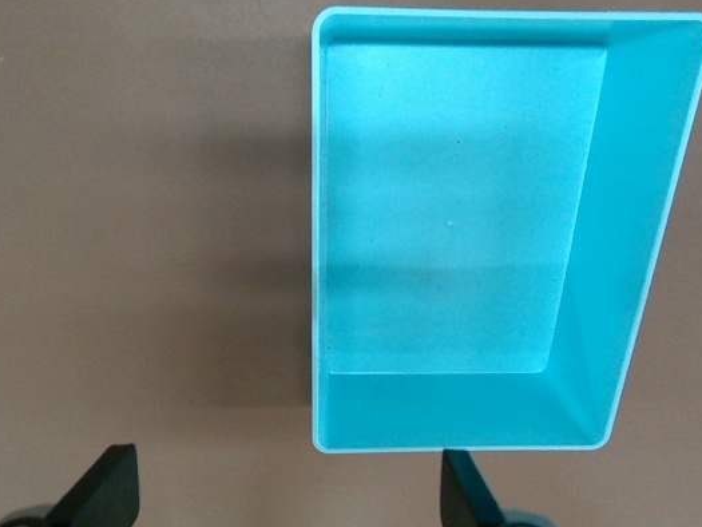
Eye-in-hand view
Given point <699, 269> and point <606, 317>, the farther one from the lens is point <699, 269>.
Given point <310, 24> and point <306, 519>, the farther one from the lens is point <306, 519>.
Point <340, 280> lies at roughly forty-seven centimetres from the camera.
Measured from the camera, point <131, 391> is forty-nine centimetres away.
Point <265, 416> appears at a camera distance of fifty-one centimetres.
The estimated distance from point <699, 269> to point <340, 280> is thirty-three centimetres.
